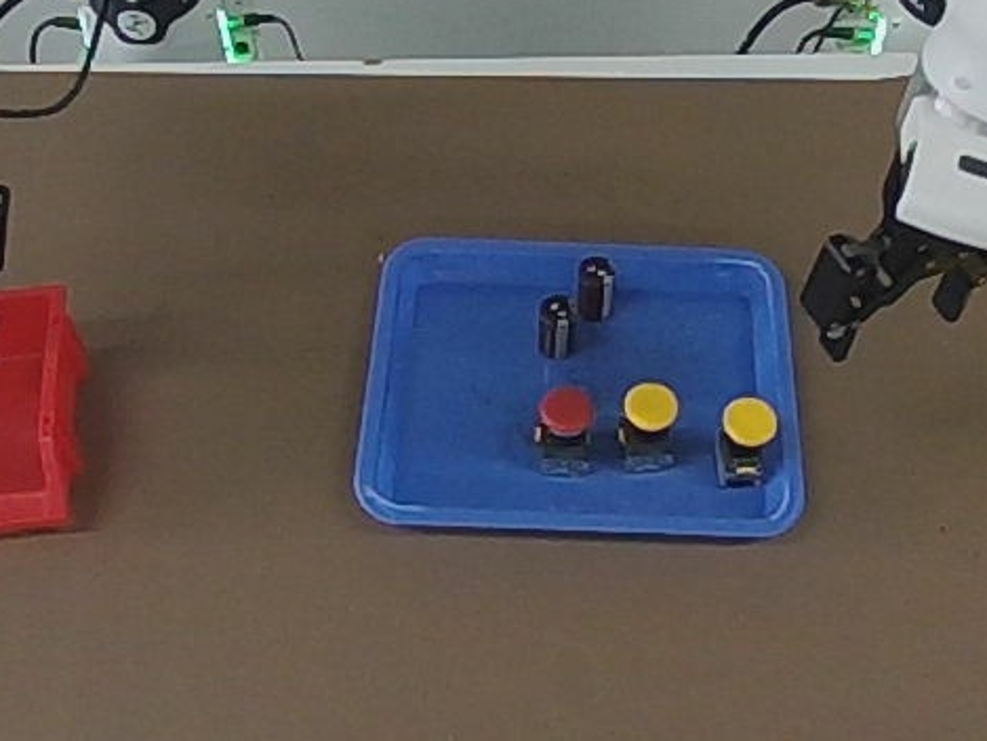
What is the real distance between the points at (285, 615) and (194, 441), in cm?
16.7
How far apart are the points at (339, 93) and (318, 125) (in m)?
0.040
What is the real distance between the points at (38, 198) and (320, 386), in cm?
32.8
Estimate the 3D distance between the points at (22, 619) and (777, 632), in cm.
53.7
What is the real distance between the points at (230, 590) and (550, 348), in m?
0.311
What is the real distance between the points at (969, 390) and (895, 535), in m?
0.152
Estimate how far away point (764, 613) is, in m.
0.929
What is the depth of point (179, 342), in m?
1.054
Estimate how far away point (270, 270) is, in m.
1.100
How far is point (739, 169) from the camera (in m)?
1.176
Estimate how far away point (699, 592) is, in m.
0.939
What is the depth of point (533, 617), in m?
0.923
